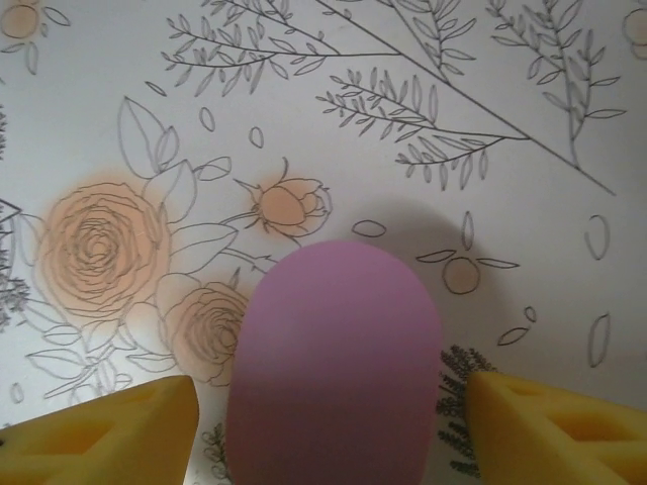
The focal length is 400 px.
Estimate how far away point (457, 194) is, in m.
0.100
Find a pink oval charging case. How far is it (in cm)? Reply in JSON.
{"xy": [336, 376], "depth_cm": 7.5}
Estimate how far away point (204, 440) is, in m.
0.103
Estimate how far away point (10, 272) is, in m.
0.114
